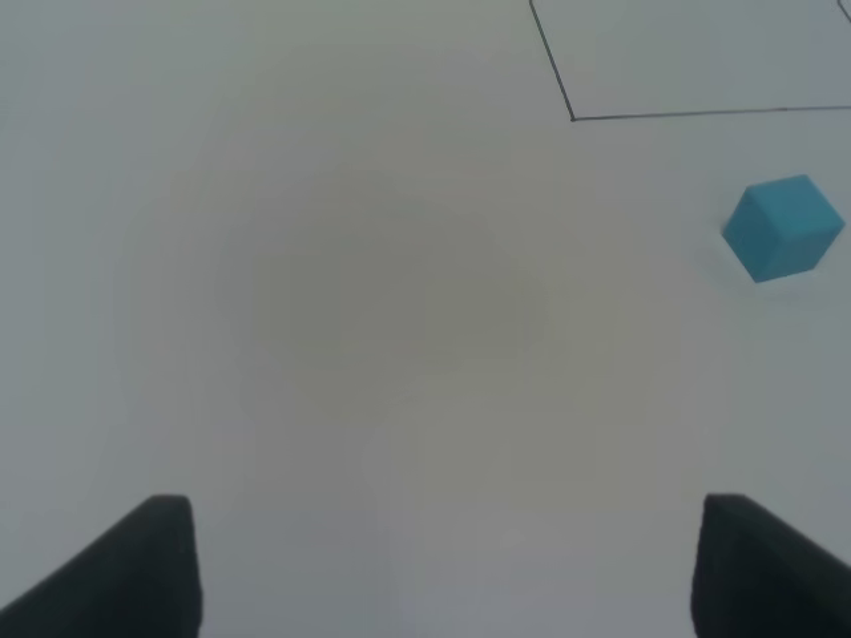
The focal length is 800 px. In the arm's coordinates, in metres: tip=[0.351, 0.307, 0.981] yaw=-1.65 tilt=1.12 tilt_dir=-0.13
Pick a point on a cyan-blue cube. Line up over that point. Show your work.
Cyan-blue cube: at (785, 225)
Where the gripper would land: below the image
Gap right in the image: about 0.206 m
Gap up in the image: about 0.266 m
Image right, in the arm's axes = (cos(yaw), sin(yaw)) = (cos(-1.65), sin(-1.65)) = (-0.079, -0.997)
Image up, in the arm's axes = (-sin(yaw), cos(yaw)) = (0.997, -0.079)
Move = gap right * image right + gap up * image up = 0.206 * (-0.079, -0.997) + 0.266 * (0.997, -0.079) = (0.249, -0.226) m
New position = tip + move = (0.351, 0.307) + (0.249, -0.226) = (0.600, 0.081) m
Distance to move = sqrt(0.249^2 + (-0.226)^2) = 0.336 m
Lined up to begin with (within 0.02 m)? 0.336 >= 0.02, so no
